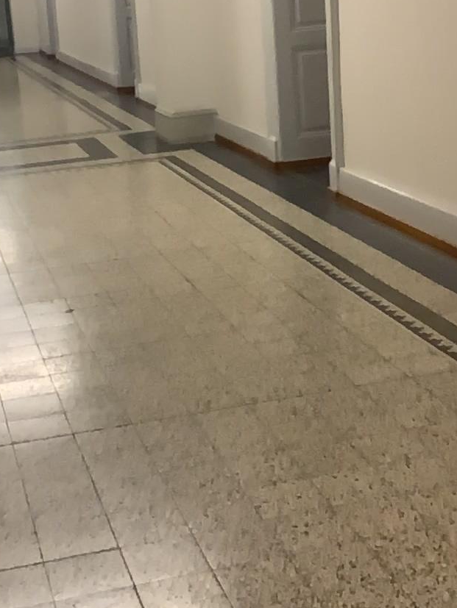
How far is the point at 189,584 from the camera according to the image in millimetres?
2965

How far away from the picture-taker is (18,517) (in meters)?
3.34

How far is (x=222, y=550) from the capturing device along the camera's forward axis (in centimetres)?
311

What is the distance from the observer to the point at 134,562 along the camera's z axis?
308 cm
